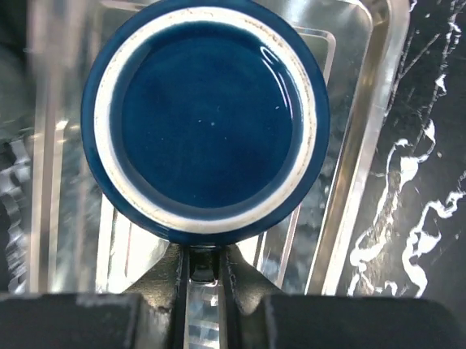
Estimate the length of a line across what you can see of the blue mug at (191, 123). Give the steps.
True size: about 7.3 cm
Edges: (81, 123), (330, 123)
Size in the image = 330 - 81 = 249 px
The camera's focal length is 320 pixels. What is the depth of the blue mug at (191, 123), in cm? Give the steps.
Distance = focal length * true size / size in the image = 320 * 7.3 / 249 = 9.4 cm
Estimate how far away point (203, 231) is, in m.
0.099
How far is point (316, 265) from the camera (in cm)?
25.5
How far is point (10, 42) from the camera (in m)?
0.241
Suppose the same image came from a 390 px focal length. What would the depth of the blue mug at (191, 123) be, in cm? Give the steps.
Distance = focal length * true size / size in the image = 390 * 7.3 / 249 = 11.4 cm
